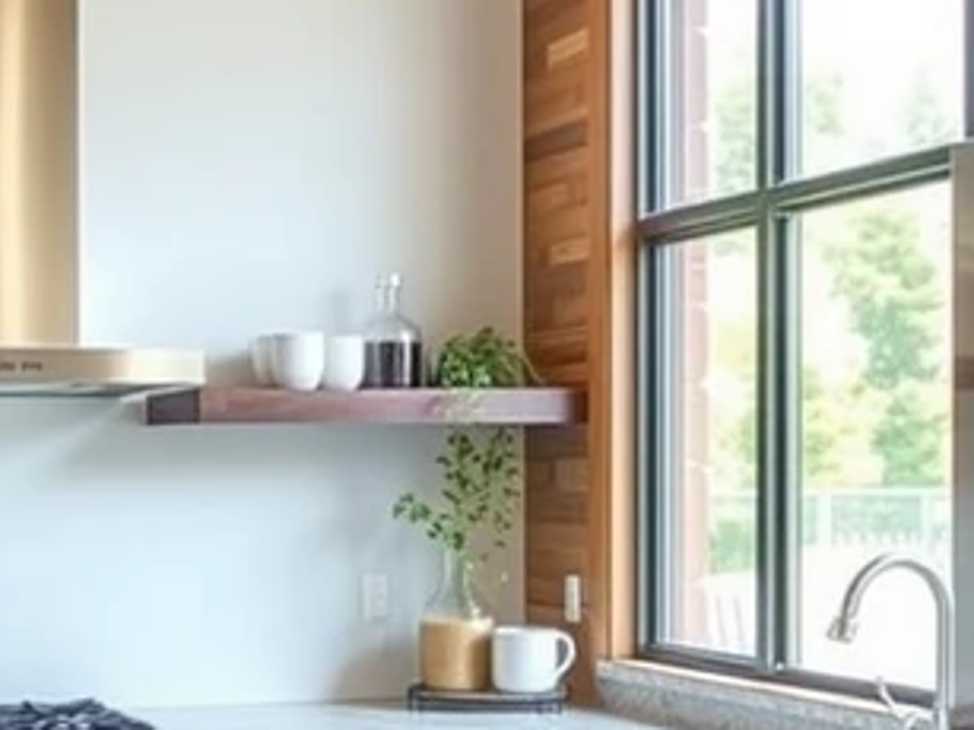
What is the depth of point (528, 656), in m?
4.949
